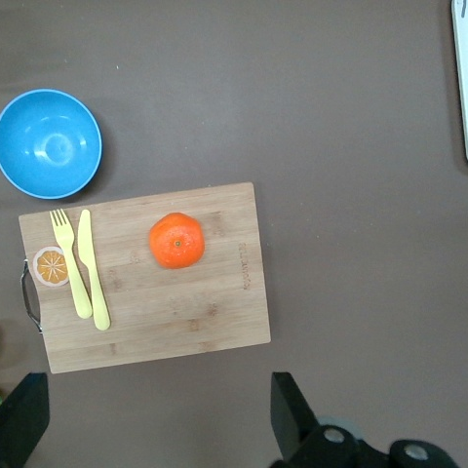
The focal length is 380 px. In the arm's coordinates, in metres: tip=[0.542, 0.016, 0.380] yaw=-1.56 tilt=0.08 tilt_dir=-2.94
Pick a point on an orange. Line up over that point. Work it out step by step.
Orange: pixel (175, 238)
Where the gripper would land: (172, 245)
Offset right in the picture: about 0.004 m
Offset up in the picture: about 0.009 m
Picture right, in the arm's axes = (cos(yaw), sin(yaw)) = (cos(-1.56), sin(-1.56)) = (0.011, -1.000)
Picture up, in the arm's axes = (-sin(yaw), cos(yaw)) = (1.000, 0.011)
Move = offset right * picture right + offset up * picture up = 0.004 * (0.011, -1.000) + 0.009 * (1.000, 0.011) = (0.009, -0.004) m
Goal = tip + move = (0.542, 0.016) + (0.009, -0.004) = (0.551, 0.012) m
Distance to move = sqrt(0.009^2 + (-0.004)^2) = 0.010 m
Lined up before the move (within 0.02 m)? 0.010 < 0.02, so yes
